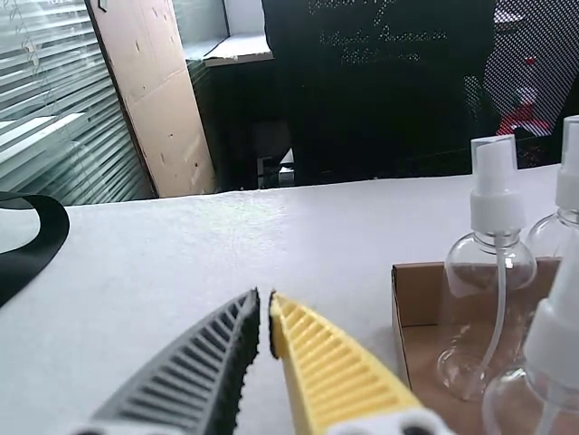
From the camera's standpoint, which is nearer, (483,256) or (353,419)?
(353,419)

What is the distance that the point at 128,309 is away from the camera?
1.174 ft

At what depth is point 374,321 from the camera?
0.32 m

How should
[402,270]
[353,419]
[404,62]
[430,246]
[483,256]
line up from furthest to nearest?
[404,62], [430,246], [402,270], [483,256], [353,419]

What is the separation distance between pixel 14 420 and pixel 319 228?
0.30 metres

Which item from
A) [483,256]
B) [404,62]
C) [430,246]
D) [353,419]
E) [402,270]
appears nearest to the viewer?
[353,419]

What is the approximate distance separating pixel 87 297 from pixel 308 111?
0.40m

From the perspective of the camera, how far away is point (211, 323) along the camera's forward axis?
10.9 cm

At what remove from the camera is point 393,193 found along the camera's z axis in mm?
476

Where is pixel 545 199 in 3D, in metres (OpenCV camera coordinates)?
(0.276, -0.015, 0.432)

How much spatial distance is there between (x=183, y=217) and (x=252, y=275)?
139mm

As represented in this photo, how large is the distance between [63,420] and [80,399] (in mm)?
16

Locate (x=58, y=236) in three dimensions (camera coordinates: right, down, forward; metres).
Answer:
(-0.253, 0.026, 0.466)

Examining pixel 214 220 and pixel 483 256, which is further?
pixel 214 220

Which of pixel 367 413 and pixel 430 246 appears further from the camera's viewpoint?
pixel 430 246

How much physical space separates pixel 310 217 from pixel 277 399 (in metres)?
0.23

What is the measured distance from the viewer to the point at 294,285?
1.184 ft

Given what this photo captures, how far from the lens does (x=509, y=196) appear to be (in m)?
0.17

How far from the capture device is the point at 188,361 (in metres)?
0.10

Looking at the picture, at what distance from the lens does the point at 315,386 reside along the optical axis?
94 millimetres

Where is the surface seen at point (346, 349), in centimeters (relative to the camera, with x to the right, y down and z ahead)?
(1.6, 3.4, 10.5)

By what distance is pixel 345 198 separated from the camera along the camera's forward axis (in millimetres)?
478

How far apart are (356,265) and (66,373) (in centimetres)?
24.9
